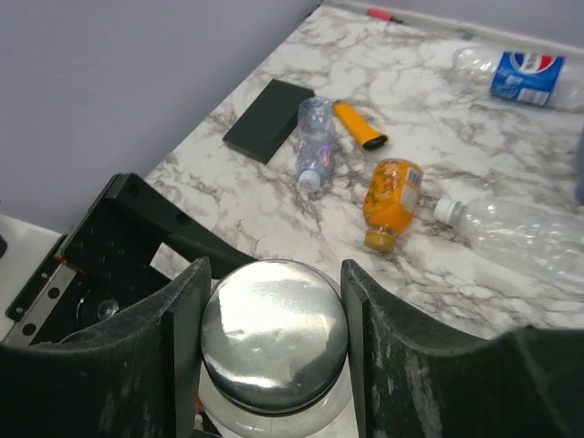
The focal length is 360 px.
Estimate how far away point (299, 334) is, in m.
0.114
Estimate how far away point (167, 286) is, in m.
0.113
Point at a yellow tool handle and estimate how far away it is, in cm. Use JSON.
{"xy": [368, 137], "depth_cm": 54.6}
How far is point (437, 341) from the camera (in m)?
0.066
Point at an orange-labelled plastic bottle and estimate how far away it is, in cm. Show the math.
Location: (390, 203)
Endpoints: (375, 249), (404, 160)
Span in the image = √((404 − 375)² + (249 − 160)²) = 94 px
True span ≈ 12.0 cm
Depth = focal length × true span / span in the image = 360 × 12.0 / 94 = 46.0 cm
